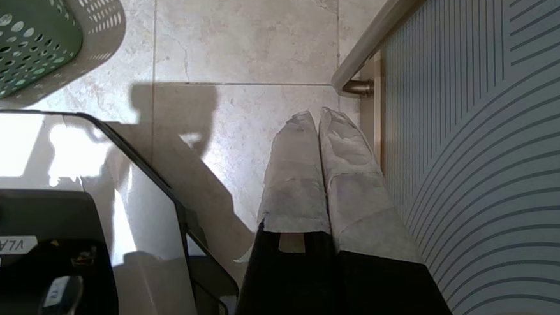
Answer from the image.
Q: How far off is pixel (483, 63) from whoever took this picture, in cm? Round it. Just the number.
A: 34
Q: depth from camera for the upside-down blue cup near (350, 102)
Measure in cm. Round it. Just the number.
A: No upside-down blue cup in view.
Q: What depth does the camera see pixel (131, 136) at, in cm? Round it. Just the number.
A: 72
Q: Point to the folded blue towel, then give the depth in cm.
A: Folded blue towel not found.
